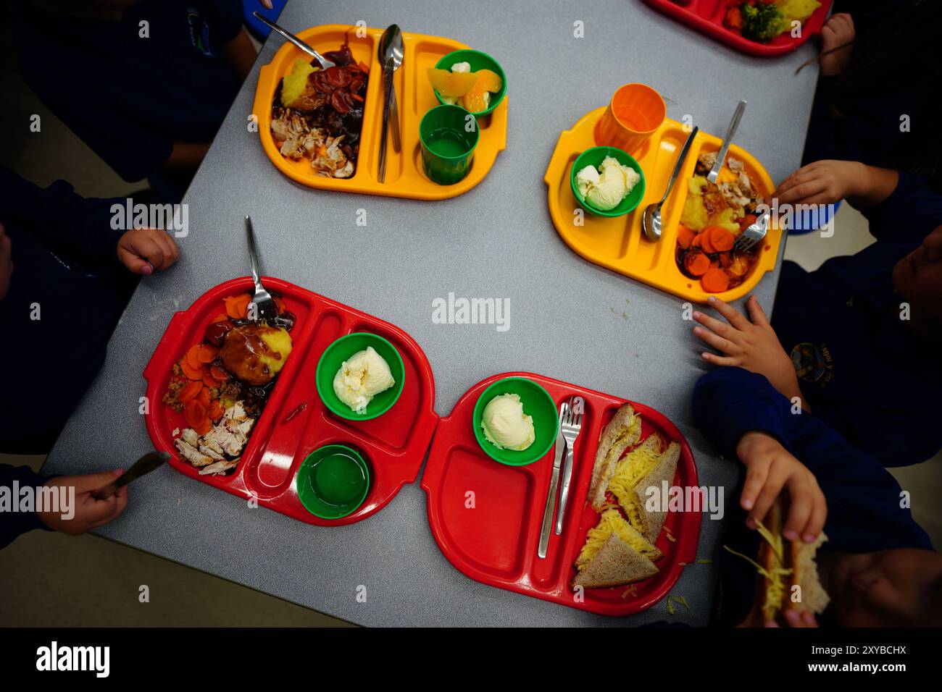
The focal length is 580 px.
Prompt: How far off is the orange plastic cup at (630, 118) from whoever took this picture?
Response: 0.832 m.

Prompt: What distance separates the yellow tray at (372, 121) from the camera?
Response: 0.792 m.

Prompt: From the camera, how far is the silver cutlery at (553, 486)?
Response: 0.708 m.

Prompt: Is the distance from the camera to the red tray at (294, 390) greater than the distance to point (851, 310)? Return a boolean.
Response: False

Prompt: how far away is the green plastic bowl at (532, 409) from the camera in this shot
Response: 0.720 m.

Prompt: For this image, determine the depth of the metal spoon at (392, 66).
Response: 0.770 m.

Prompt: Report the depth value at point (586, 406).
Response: 0.740 m.

